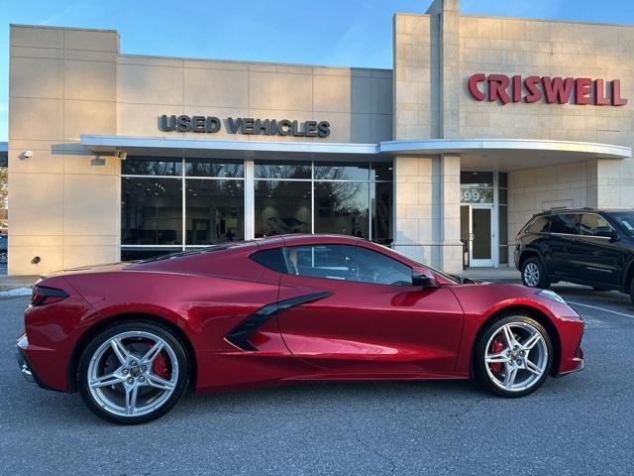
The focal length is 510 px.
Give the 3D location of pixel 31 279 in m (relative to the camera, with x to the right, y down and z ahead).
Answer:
(-7.82, 1.12, 13.87)

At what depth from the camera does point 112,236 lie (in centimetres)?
1509

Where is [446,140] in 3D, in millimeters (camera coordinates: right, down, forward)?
(3683, -2780, 14445)

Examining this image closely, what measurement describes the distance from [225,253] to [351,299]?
109cm

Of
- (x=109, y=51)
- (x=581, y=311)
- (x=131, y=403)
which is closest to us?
(x=131, y=403)

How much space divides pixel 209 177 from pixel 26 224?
5.45 m

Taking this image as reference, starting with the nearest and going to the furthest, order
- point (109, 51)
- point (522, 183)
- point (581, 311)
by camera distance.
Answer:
point (581, 311) → point (109, 51) → point (522, 183)

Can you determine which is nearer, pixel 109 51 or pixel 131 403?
pixel 131 403

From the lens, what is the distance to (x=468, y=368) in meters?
4.19

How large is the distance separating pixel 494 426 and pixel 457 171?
12626mm

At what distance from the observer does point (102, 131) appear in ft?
49.2

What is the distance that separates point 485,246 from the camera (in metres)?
18.4

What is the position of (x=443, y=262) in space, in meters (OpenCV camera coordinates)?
(3.81, 0.73, 15.30)

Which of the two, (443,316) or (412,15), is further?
(412,15)

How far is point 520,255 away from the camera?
11477mm

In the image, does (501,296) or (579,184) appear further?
(579,184)

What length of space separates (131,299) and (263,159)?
1293cm

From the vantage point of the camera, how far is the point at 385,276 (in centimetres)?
424

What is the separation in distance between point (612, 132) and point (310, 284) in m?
15.9

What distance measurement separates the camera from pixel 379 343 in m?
4.02

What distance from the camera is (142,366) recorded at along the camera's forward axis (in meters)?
3.72

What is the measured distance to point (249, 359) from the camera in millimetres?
3840

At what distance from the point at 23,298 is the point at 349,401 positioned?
909 cm
